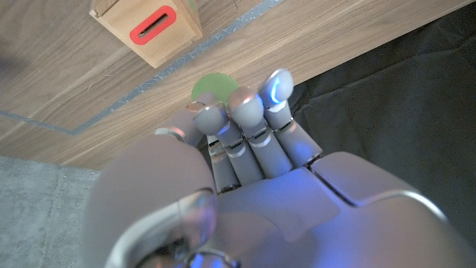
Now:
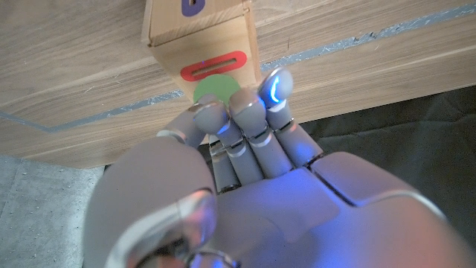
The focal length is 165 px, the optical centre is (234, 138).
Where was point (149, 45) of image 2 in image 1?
[97, 16]
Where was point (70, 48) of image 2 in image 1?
[65, 50]
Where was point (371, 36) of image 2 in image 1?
out of view
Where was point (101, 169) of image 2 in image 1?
hidden
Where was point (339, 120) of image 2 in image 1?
[327, 76]
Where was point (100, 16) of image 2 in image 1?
[77, 17]
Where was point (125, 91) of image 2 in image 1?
[117, 83]
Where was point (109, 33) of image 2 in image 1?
[88, 30]
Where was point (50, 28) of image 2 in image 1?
[47, 36]
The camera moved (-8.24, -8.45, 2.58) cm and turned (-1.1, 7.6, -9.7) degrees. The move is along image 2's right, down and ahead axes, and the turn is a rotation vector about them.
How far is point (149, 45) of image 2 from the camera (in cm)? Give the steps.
Same point in image 1: (97, 16)
Lens distortion: small, but non-square pixels can throw off triangulation
Depth ≈ 13.5 cm
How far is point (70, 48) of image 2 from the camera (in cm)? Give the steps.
Same point in image 1: (65, 50)
Lens distortion: small, but non-square pixels can throw off triangulation
Depth ≈ 21.5 cm
